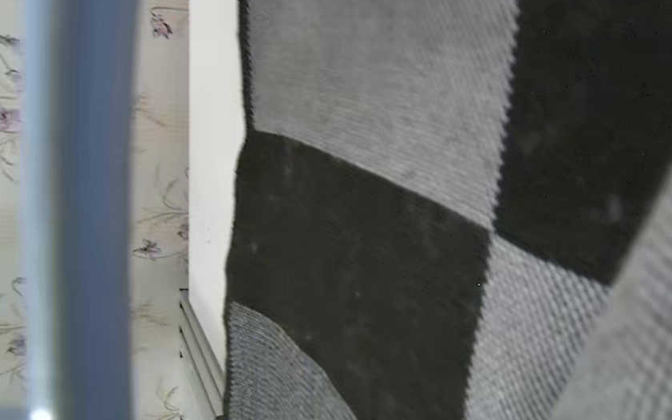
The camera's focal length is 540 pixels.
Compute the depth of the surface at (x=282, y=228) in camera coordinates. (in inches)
8.8 inches

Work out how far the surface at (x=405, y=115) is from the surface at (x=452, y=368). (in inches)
2.4 inches

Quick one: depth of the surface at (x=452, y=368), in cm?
12.6 centimetres

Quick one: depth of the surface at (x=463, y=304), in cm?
12.2 centimetres

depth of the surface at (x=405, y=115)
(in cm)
13.9 centimetres

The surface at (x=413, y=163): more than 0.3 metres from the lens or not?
no

